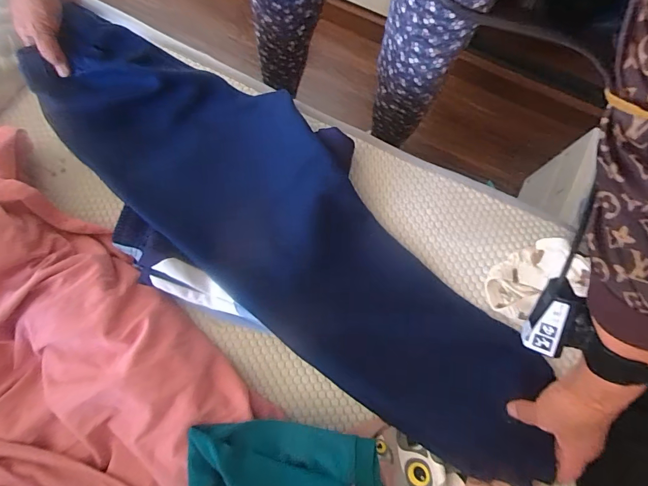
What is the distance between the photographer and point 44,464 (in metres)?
0.46

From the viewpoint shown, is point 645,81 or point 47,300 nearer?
point 645,81

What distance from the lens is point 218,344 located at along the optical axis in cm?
51.8

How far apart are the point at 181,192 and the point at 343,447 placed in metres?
0.38

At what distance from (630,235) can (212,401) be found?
1.434 feet

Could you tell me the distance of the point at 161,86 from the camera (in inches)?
21.40

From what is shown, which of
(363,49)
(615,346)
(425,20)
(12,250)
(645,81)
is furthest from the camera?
(363,49)

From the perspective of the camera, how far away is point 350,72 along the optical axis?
1.20 meters

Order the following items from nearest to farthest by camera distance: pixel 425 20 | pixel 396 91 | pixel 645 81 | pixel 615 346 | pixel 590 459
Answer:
1. pixel 645 81
2. pixel 615 346
3. pixel 590 459
4. pixel 425 20
5. pixel 396 91

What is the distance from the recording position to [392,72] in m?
0.64

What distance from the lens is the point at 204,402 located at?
0.46m

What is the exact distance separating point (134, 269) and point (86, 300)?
73mm

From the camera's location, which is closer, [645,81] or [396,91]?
[645,81]

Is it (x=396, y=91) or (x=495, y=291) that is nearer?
(x=495, y=291)

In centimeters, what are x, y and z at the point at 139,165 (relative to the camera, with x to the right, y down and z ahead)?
(-25.3, -10.8, 52.4)

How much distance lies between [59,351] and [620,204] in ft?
1.86

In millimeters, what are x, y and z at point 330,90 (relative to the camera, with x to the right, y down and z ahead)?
(21, -487, 1200)

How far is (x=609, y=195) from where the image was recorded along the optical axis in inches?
9.78

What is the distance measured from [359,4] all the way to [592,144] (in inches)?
28.09

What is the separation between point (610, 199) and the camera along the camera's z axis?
24.8cm

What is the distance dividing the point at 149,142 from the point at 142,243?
14.7cm

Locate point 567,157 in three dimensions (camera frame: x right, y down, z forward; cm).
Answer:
(55.6, -19.7, 86.8)

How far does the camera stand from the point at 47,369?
18.46 inches
